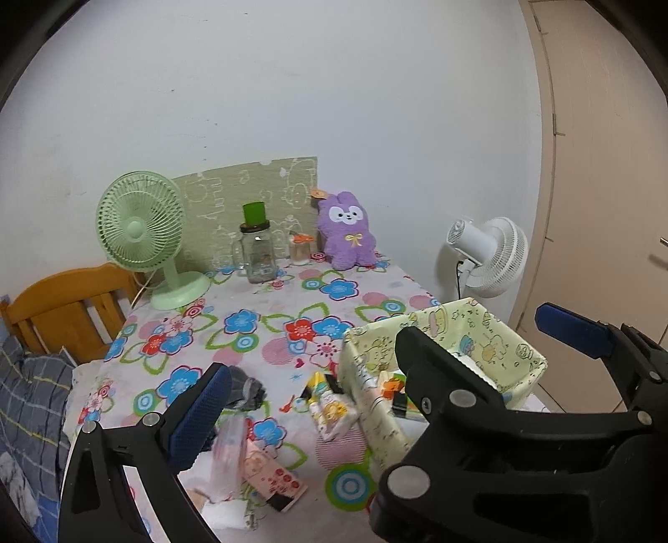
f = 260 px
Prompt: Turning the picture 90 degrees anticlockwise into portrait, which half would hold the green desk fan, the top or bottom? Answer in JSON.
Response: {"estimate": "bottom"}

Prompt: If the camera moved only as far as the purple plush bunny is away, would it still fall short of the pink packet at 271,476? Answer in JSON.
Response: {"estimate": "no"}

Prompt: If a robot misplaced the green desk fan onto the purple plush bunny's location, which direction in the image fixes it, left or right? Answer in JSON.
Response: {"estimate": "left"}

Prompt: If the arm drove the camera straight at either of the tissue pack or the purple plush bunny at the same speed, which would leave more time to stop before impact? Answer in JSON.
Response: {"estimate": "the purple plush bunny"}

